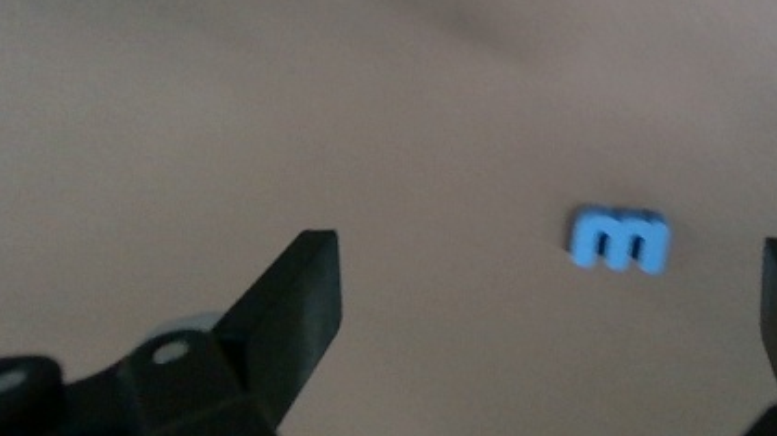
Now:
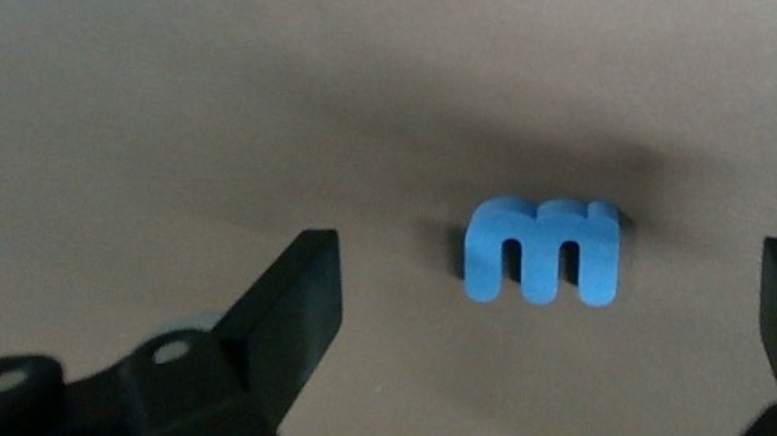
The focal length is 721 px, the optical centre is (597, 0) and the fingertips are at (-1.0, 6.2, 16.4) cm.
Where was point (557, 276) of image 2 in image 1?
[627, 255]
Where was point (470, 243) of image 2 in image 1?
[577, 233]
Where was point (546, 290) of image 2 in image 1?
[621, 263]
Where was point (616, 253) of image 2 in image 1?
[665, 244]
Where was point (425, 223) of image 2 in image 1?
[550, 217]
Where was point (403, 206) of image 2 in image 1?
[537, 207]
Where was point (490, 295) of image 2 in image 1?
[588, 264]
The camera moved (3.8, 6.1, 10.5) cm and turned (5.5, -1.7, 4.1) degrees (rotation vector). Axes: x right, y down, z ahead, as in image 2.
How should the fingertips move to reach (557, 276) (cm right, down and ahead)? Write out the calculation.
Match in image 1: (627, 255)
Lens distortion: small
With the camera's turn undone = (627, 255) rotated by (-5.5, 1.7, -4.1) degrees = (672, 333)
Disparity in x = 672 - 557 = 115 px
Pixels from centre = 672 - 597 = 75 px
Depth = (focal length * move right - pixels from centre * move ahead) / disparity = (721 * 3.8 - 75 * 10.5) / 115 = (2739.8 - 787.5) / 115 = 1952.3 / 115 = 17.0 cm
Right of the camera = (x - centre x) * depth / focal length = (557 - 597) * 17.0 / 721 = -0.9 cm
Down from the camera = (y - centre y) * depth / focal length = (276 - 0) * 17.0 / 721 = 6.5 cm
Offset = (right, down, depth) - fingertips = (-0.9, 6.5, 17.0) - (-1.0, 6.2, 16.4) = (0.1, 0.3, 0.6) cm
Between the fingers? maybe
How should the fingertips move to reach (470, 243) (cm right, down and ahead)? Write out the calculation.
Match in image 1: (577, 233)
Lens distortion: small
With the camera's turn undone = (577, 233) rotated by (-5.5, 1.7, -4.1) degrees = (618, 312)
Disparity in x = 618 - 470 = 148 px
Pixels from centre = 618 - 597 = 21 px
Depth = (focal length * move right - pixels from centre * move ahead) / disparity = (721 * 3.8 - 21 * 10.5) / 148 = (2739.8 - 220.5) / 148 = 2519.3 / 148 = 17.0 cm
Right of the camera = (x - centre x) * depth / focal length = (470 - 597) * 17.0 / 721 = -3.0 cm
Down from the camera = (y - centre y) * depth / focal length = (243 - 0) * 17.0 / 721 = 5.7 cm
Offset = (right, down, depth) - fingertips = (-3.0, 5.7, 17.0) - (-1.0, 6.2, 16.4) = (-2.0, -0.5, 0.6) cm
Between the fingers? maybe
